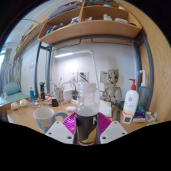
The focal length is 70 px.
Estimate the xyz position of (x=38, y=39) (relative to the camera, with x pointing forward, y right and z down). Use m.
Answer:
(0.341, -0.406, -0.392)

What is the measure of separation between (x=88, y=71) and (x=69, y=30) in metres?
0.36

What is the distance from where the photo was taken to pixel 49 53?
0.60 metres

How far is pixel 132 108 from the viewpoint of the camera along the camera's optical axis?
25.0cm

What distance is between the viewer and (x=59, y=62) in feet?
2.02

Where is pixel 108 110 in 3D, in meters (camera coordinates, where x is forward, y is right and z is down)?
(0.296, 0.111, 0.123)

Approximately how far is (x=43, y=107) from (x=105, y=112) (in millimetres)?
397

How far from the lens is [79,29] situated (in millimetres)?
317

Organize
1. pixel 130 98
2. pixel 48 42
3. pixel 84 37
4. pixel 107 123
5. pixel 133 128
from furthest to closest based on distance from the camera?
pixel 48 42 > pixel 84 37 > pixel 130 98 > pixel 133 128 > pixel 107 123

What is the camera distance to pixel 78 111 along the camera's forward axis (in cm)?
10.9

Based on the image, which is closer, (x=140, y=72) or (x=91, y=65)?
(x=140, y=72)

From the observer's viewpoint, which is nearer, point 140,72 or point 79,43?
point 140,72

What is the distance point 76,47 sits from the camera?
1.817 feet

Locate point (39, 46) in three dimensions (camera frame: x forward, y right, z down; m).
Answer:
(0.428, -0.446, -0.372)

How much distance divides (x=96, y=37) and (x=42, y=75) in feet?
2.38

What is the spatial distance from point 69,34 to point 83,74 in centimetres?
35.5

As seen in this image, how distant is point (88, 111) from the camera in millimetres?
105

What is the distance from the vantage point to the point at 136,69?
41.7 centimetres

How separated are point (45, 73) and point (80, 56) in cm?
45.4

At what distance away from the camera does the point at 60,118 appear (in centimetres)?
28.4

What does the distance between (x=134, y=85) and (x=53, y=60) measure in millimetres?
749

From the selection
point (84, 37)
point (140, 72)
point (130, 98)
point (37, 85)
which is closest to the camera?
point (130, 98)

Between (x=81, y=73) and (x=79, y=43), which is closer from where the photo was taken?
(x=79, y=43)
